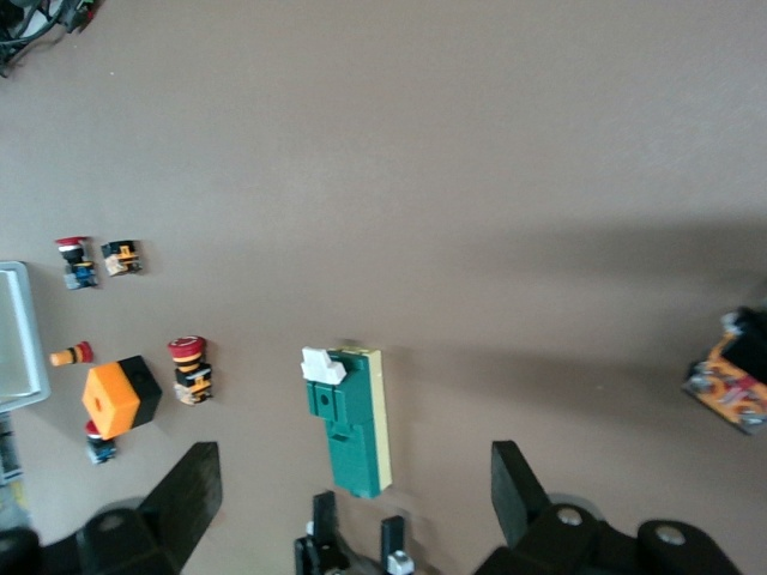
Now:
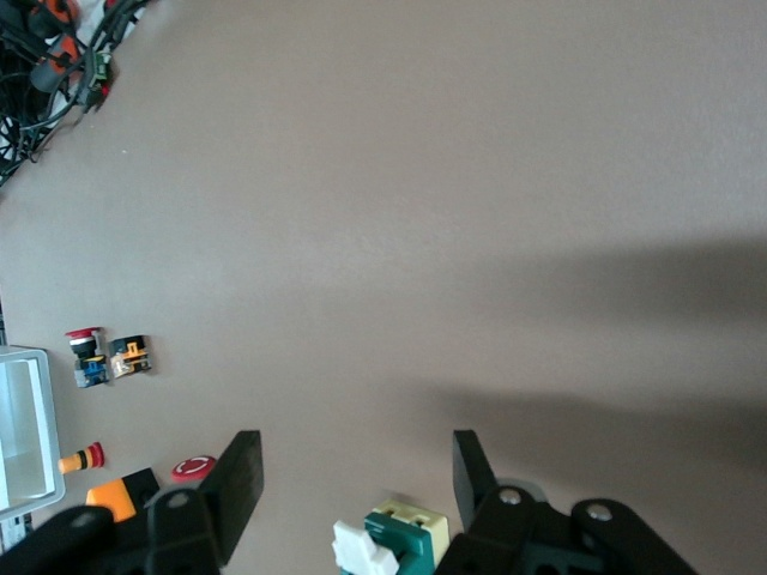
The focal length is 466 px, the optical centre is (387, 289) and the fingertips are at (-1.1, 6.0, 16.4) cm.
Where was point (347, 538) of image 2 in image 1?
[312, 355]
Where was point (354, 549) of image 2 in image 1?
[316, 362]
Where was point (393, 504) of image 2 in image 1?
[343, 346]
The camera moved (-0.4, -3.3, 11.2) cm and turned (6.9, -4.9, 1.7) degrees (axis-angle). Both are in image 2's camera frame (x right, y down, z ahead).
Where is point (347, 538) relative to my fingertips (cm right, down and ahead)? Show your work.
Same point in image 1: (312, 355)
Lens distortion: small
Without the rotation = (312, 355) rotated by (-6.9, 4.9, -1.7) degrees = (354, 414)
Parallax in y = 414 − 538 = -124 px
Pixels from centre = 414 − 289 = 125 px
Depth = (focal length × move down − pixels from centre × move ahead) ÷ parallax = (466 × (-3.3) − 125 × 11.2) ÷ (-124) = (-1537.8 − 1400) ÷ (-124) = -2937.8 ÷ (-124) = 23.7 cm
Right of the camera = (x − centre x) × depth ÷ focal length = (347 − 387) × 23.7 ÷ 466 = -2.0 cm
Down from the camera = (y − centre y) × depth ÷ focal length = (538 − 289) × 23.7 ÷ 466 = 12.7 cm
Offset = (right, down, depth) − fingertips = (-2.0, 12.7, 23.7) − (-1.1, 6.0, 16.4) = (-0.9, 6.7, 7.3) cm
Between the fingers? no
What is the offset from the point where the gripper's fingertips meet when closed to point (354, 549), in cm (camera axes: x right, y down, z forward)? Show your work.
Same point in image 1: (316, 362)
Lens distortion: small
Without the rotation = (316, 362) rotated by (-6.9, 4.9, -1.7) degrees = (358, 421)
Parallax in y = 421 − 549 = -128 px
Pixels from centre = 421 − 289 = 132 px
Depth = (focal length × move down − pixels from centre × move ahead) ÷ parallax = (466 × (-3.3) − 132 × 11.2) ÷ (-128) = (-1537.8 − 1478.4) ÷ (-128) = -3016.2 ÷ (-128) = 23.6 cm
Right of the camera = (x − centre x) × depth ÷ focal length = (354 − 387) × 23.6 ÷ 466 = -1.7 cm
Down from the camera = (y − centre y) × depth ÷ focal length = (549 − 289) × 23.6 ÷ 466 = 13.2 cm
Offset = (right, down, depth) − fingertips = (-1.7, 13.2, 23.6) − (-1.1, 6.0, 16.4) = (-0.6, 7.2, 7.2) cm
Between the fingers? no
